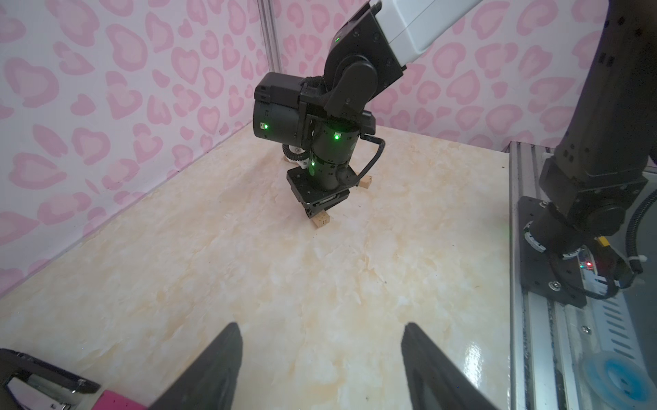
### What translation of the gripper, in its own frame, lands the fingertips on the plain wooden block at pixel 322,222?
0.1 in right, 5.4 in down and 12.1 in forward.

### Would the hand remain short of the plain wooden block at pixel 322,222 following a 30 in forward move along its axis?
No.

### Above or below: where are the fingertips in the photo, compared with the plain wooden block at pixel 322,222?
Below.

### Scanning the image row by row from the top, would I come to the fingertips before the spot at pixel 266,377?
Yes.

